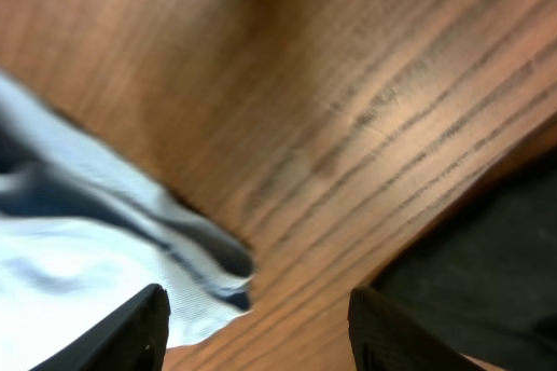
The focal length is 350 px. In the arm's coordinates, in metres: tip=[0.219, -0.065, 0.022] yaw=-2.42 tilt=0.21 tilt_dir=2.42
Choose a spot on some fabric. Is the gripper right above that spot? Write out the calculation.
Fabric: pixel (53, 230)
Going straight down, the gripper lands at: (255, 223)
Gap right in the picture ≈ -0.070 m
Gap up in the picture ≈ -0.002 m
Picture right, in the arm's axes = (cos(yaw), sin(yaw)) = (cos(-2.42), sin(-2.42)) = (-0.751, -0.661)
Picture up, in the arm's axes = (-sin(yaw), cos(yaw)) = (0.661, -0.751)
Move = gap right * picture right + gap up * picture up = -0.070 * (-0.751, -0.661) + (-0.002) * (0.661, -0.751) = (0.051, 0.048) m
Target = tip + move = (0.219, -0.065) + (0.051, 0.048) = (0.270, -0.017) m
Length of the move = sqrt(0.051^2 + 0.048^2) = 0.070 m
Lined up (within 0.02 m)? 0.070 >= 0.02, so no
